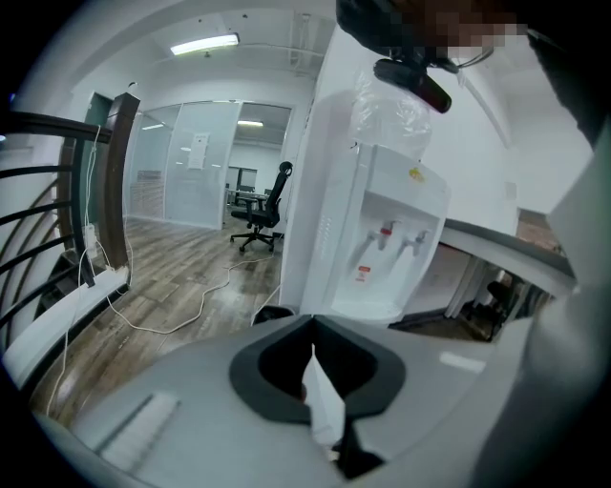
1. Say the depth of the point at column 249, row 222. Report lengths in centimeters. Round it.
169 cm
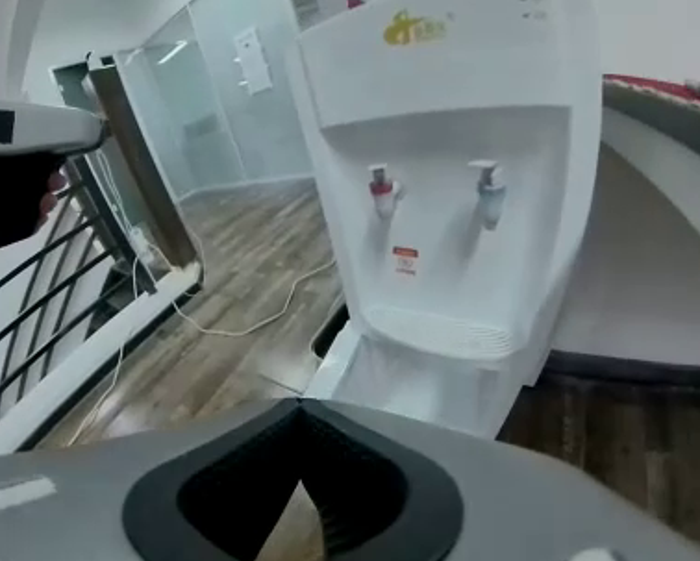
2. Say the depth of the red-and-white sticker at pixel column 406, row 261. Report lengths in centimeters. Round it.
40 cm
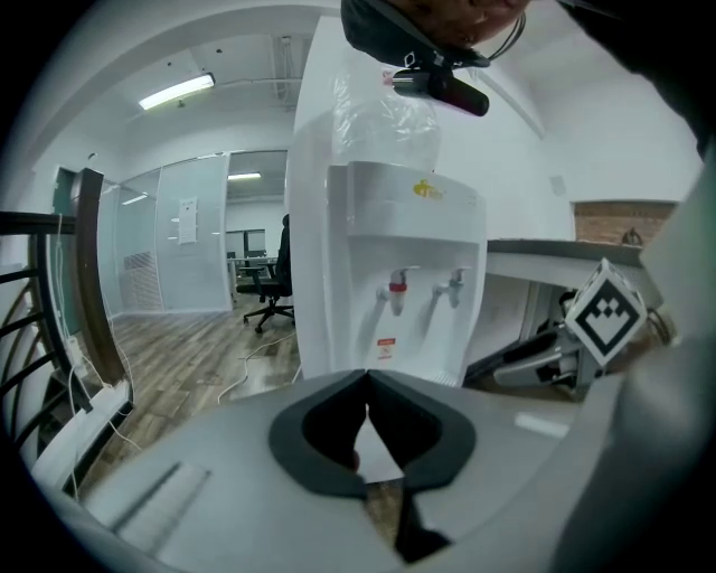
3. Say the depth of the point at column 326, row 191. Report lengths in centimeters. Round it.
19 cm
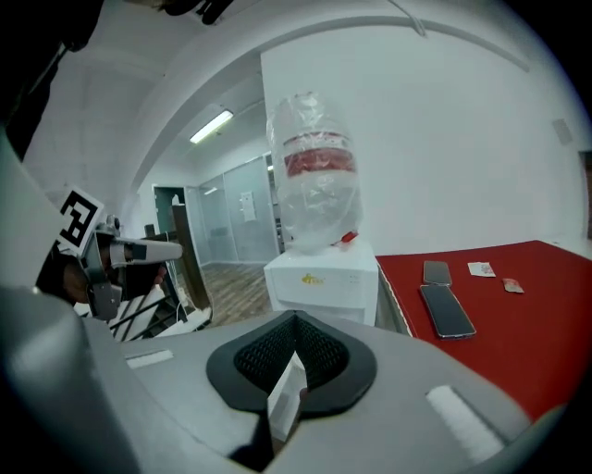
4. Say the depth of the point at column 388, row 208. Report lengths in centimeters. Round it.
51 cm
